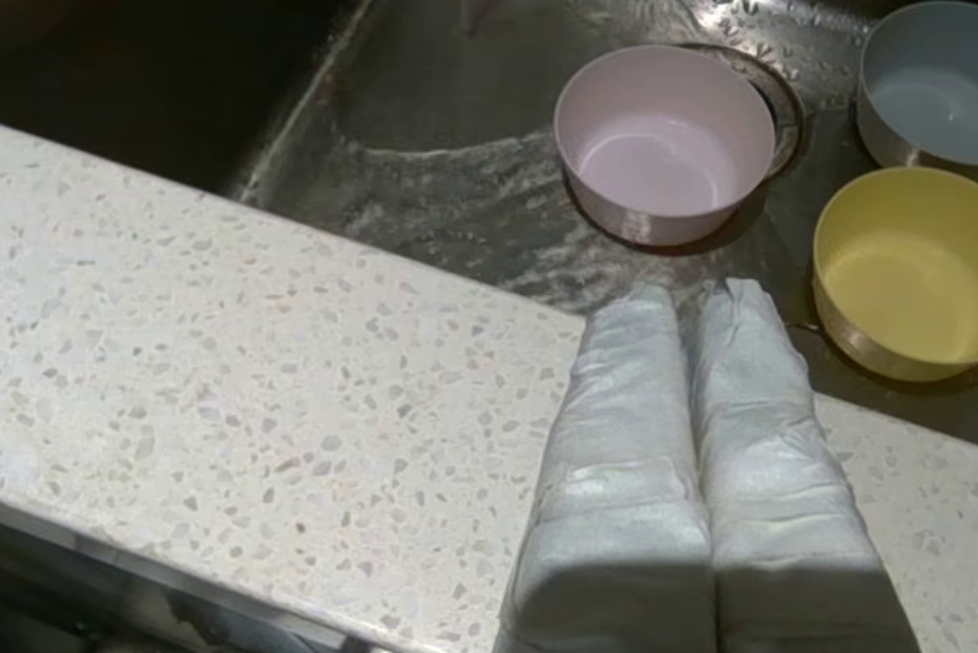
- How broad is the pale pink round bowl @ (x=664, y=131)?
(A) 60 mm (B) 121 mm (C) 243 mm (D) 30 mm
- B
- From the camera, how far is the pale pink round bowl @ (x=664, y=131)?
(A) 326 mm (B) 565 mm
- B
